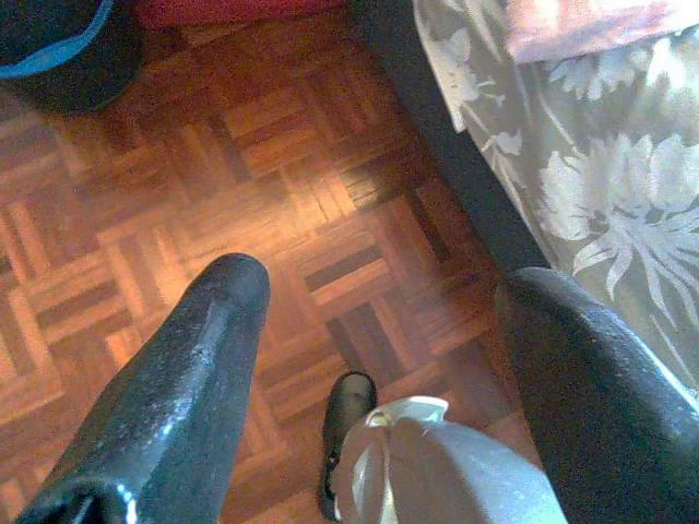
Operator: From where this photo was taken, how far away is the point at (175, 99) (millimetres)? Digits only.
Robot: 711
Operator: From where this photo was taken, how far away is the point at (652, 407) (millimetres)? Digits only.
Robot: 57
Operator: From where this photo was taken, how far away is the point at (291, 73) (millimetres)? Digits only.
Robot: 726
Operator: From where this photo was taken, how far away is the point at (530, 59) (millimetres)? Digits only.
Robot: 348
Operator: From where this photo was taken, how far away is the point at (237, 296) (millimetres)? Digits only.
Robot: 79
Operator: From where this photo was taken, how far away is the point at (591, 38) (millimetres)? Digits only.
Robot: 313
